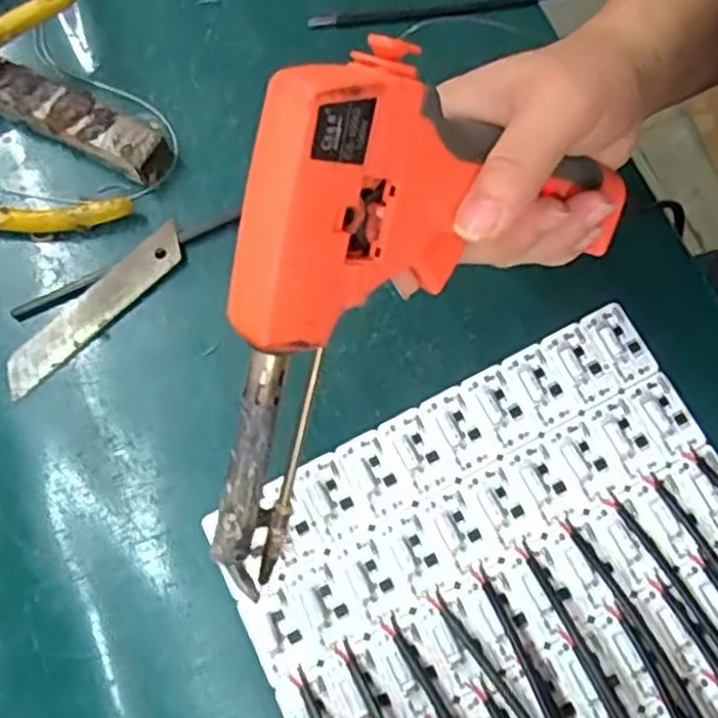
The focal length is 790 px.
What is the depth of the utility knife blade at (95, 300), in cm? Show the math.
Edges: (8, 385), (179, 235)
Real span ≈ 9.9 cm
Span in the image = √((179 − 8)² + (385 − 235)²) = 227 px
Depth = focal length × real span ÷ span in the image = 790 × 9.9 ÷ 227 = 34.5 cm
